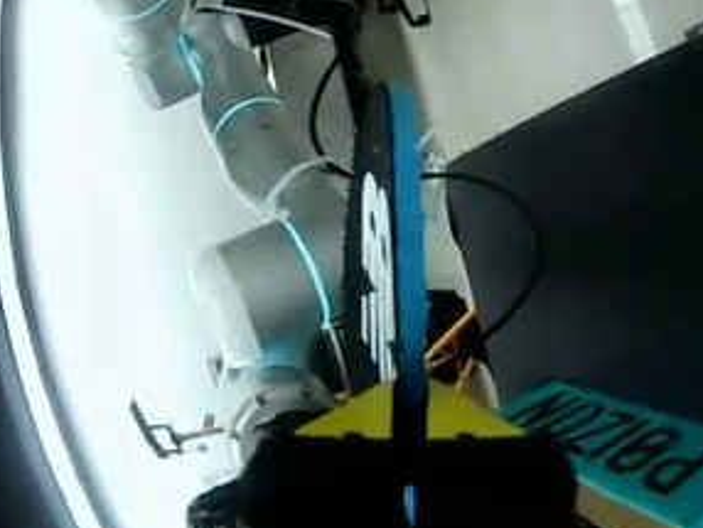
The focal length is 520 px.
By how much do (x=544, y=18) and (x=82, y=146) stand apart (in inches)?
108.05

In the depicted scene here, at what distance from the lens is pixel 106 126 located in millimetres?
2942

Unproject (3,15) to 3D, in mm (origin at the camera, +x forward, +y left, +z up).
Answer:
(2734, 2521, 1620)

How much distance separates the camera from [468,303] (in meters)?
2.86

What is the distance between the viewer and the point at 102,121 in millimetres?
2933

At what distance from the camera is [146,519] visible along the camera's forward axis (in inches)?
118.39

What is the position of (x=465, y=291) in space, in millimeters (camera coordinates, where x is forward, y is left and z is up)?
(2883, -642, -158)

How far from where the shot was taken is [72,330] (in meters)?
2.92

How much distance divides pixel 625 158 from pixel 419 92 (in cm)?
226.7

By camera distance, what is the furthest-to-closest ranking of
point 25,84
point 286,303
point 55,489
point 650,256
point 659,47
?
point 25,84 > point 55,489 > point 659,47 > point 650,256 > point 286,303

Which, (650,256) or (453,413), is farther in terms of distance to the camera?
(650,256)

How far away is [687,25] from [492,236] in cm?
82.6

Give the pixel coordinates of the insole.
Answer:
(389,249)

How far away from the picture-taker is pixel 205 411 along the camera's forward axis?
3085 millimetres

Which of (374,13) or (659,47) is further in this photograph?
(374,13)

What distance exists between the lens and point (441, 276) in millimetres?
3130

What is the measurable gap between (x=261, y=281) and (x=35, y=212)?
124.00 inches

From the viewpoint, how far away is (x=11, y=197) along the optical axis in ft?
9.22
